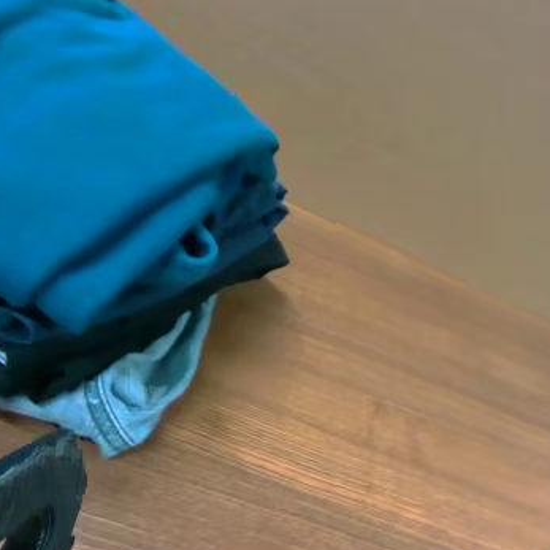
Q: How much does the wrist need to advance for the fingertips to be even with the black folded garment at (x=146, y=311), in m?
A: 0.162
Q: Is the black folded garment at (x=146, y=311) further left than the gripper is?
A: Yes
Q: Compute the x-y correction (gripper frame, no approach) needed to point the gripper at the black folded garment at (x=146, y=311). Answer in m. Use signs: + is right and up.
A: (-0.099, -0.064)
